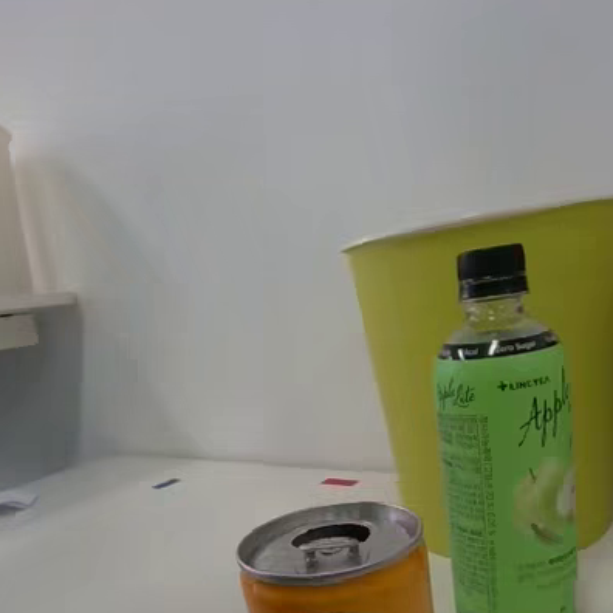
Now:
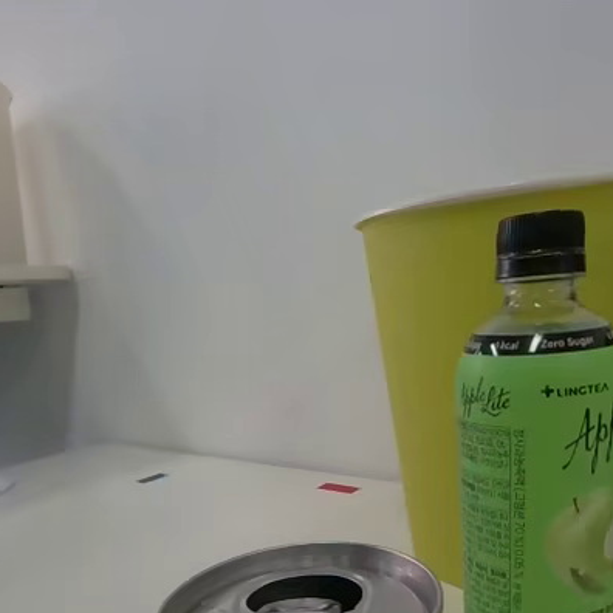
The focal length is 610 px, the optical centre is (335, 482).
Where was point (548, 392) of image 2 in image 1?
[503, 386]
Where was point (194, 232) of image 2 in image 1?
[191, 256]
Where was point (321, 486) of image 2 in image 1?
[324, 482]
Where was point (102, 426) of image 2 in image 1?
[112, 439]
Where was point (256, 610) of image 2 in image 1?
[299, 546]
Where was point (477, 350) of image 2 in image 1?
[448, 356]
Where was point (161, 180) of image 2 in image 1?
[158, 209]
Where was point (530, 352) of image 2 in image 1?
[488, 355]
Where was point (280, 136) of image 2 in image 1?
[267, 166]
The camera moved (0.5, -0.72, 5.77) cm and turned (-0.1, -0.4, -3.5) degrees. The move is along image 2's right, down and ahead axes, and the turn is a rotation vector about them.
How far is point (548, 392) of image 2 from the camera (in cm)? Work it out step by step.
In image 1: (503, 386)
Lens distortion: small
Without the rotation = (503, 386) rotated by (0.1, 0.4, 3.5) degrees = (513, 395)
Disparity in x = 513 − 548 = -35 px
Pixels from centre = 513 − 335 = 178 px
Depth = (focal length × move right − pixels from centre × move ahead) ÷ disparity = (610 × 0.5 − 178 × 5.77) ÷ (-35) = (305 − 1027.06) ÷ (-35) = -722.06 ÷ (-35) = 20.6 cm
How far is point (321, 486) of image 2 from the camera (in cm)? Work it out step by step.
In image 1: (324, 482)
Lens distortion: small
Without the rotation = (324, 482) rotated by (0.1, 0.4, 3.5) degrees = (328, 480)
Disparity in x = 328 − 321 = 7 px, too small to triangulate
Depth ≈ 61.5 cm
